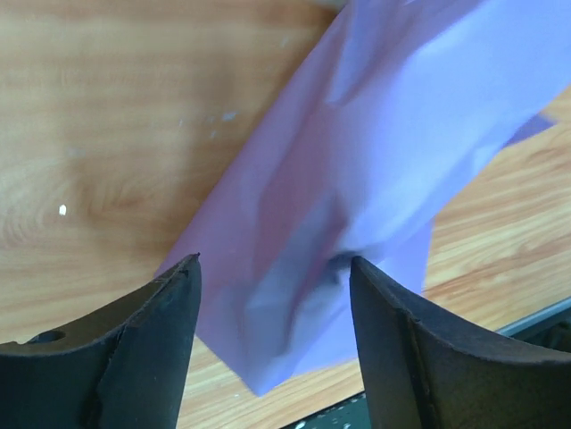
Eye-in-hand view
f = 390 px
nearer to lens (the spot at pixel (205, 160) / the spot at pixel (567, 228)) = spot at pixel (205, 160)
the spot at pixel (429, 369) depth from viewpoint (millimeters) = 73
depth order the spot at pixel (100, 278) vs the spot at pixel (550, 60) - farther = spot at pixel (100, 278)
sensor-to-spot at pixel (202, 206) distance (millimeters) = 193
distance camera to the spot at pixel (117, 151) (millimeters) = 188
